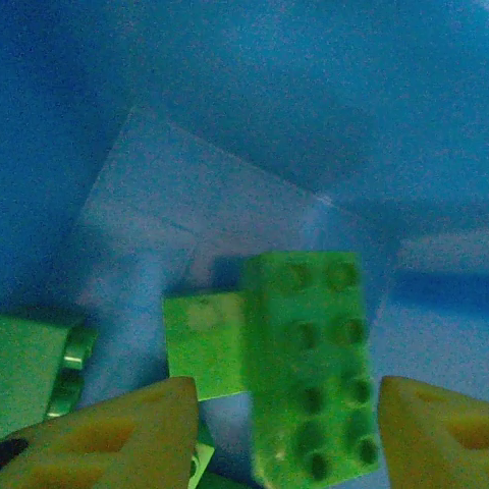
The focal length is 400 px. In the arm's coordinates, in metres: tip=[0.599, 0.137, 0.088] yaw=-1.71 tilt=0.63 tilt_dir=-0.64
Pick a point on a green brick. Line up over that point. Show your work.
Green brick: pixel (306, 354)
Going straight down, the gripper lands at: (275, 386)
Gap right in the picture ≈ 0.009 m
Gap up in the picture ≈ 0.007 m
Picture right, in the arm's axes = (cos(yaw), sin(yaw)) = (cos(-1.71), sin(-1.71)) = (-0.139, -0.990)
Picture up, in the arm's axes = (-sin(yaw), cos(yaw)) = (0.990, -0.139)
Move = gap right × picture right + gap up × picture up = 0.009 × (-0.139, -0.990) + 0.007 × (0.990, -0.139) = (0.006, -0.010) m
Goal = tip + move = (0.599, 0.137) + (0.006, -0.010) = (0.605, 0.127) m
Distance to move = √(0.006² + (-0.010)²) = 0.012 m
Lined up already (within 0.02 m)? 0.012 < 0.02, so yes
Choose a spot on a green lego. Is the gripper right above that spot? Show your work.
Green lego: pixel (28, 382)
Going straight down, the gripper lands at: (275, 386)
Gap right in the picture ≈ -0.061 m
Gap up in the picture ≈ 0.001 m
Picture right, in the arm's axes = (cos(yaw), sin(yaw)) = (cos(-1.71), sin(-1.71)) = (-0.139, -0.990)
Picture up, in the arm's axes = (-sin(yaw), cos(yaw)) = (0.990, -0.139)
Move = gap right × picture right + gap up × picture up = -0.061 × (-0.139, -0.990) + 0.001 × (0.990, -0.139) = (0.009, 0.060) m
Goal = tip + move = (0.599, 0.137) + (0.009, 0.060) = (0.608, 0.197) m
Distance to move = √(0.009² + 0.060²) = 0.061 m
Lined up (within 0.02 m)? 0.061 ≥ 0.02, so no
